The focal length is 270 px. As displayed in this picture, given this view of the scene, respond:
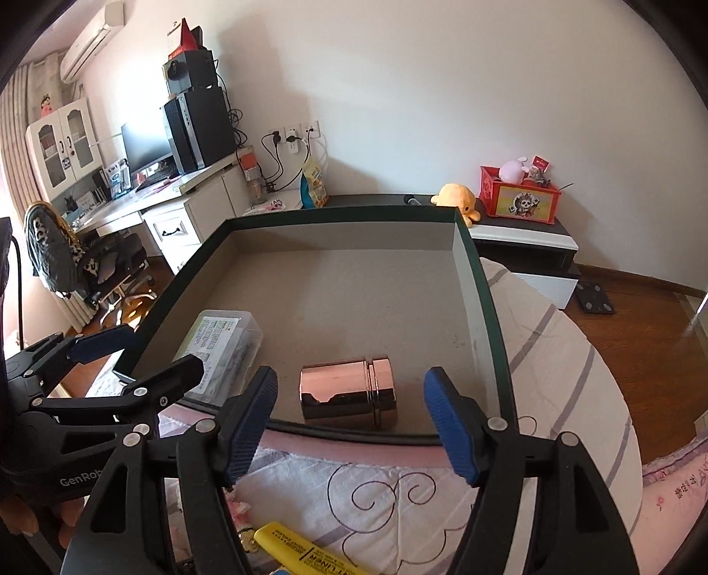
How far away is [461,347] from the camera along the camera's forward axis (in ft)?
0.659

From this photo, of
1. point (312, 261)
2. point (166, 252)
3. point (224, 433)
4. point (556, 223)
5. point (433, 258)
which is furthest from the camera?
point (166, 252)

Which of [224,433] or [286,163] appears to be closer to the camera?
[224,433]

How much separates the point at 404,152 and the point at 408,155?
2.1cm

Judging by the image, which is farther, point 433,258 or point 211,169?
point 211,169

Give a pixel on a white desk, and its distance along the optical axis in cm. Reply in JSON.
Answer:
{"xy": [176, 207], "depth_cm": 83.6}

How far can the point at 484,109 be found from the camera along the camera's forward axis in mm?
834

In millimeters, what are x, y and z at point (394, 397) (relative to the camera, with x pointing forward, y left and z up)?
(139, -24, -50)

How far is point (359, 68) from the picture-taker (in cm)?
82.9

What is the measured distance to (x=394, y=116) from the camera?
3.155ft

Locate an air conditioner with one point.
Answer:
(89, 40)

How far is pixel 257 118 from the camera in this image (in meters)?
1.045

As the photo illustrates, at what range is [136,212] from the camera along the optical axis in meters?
0.877

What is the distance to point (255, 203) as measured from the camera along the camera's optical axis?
4.022ft

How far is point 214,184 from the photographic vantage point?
3.173 feet

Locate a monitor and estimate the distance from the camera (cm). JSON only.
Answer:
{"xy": [141, 150], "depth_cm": 104.2}

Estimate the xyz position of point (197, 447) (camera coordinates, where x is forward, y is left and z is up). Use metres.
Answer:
(0.060, 0.043, -0.041)

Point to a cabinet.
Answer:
(61, 141)

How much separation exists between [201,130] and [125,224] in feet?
1.877

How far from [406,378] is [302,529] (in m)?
0.128

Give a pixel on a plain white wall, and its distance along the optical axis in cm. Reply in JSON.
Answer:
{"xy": [442, 89], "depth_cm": 82.5}

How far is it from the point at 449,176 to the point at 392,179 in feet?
0.883
